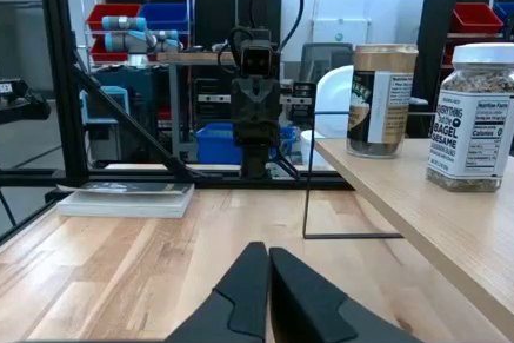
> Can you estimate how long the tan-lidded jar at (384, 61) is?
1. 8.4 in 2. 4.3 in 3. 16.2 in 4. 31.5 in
2
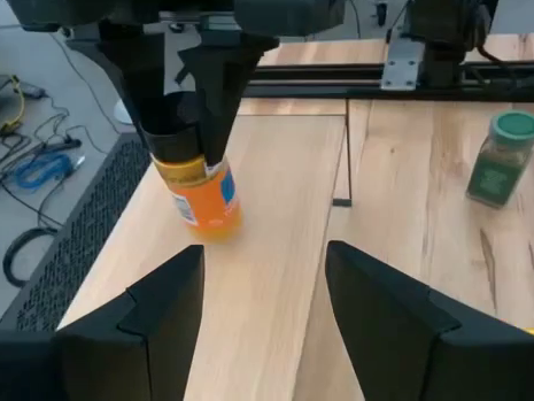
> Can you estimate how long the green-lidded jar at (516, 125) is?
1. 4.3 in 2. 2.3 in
1
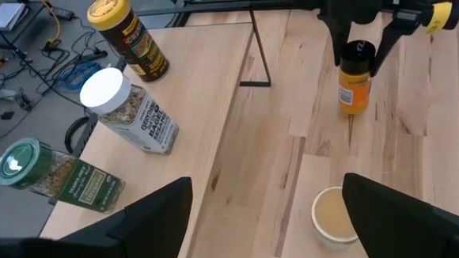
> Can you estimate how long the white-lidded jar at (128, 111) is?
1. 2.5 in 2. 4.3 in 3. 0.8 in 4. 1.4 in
2
